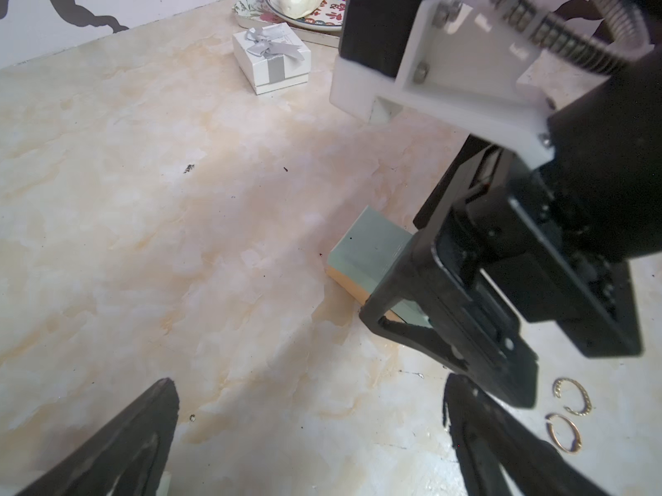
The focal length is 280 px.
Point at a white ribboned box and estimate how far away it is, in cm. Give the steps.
Location: (273, 71)
Edges: (265, 26), (281, 87)
Apparent span = sqrt((281 - 265)^2 + (87 - 26)^2) = 63 px
Physical span ≈ 7.4 cm
Depth = focal length * physical span / apparent span = 280 * 7.4 / 63 = 32.9 cm
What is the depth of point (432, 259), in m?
0.092
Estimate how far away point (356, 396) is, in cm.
18.7
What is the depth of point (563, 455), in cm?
17.5
